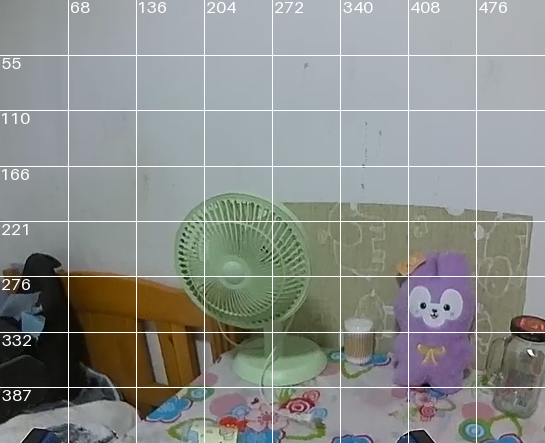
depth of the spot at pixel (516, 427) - 45.2 cm
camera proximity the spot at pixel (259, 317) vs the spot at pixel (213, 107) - the spot at pixel (259, 317)
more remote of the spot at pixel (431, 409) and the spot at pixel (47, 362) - the spot at pixel (47, 362)
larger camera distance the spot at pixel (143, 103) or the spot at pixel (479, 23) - the spot at pixel (143, 103)
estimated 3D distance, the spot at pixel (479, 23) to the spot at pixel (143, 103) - 71.2 cm
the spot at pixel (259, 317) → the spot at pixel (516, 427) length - 43.9 cm
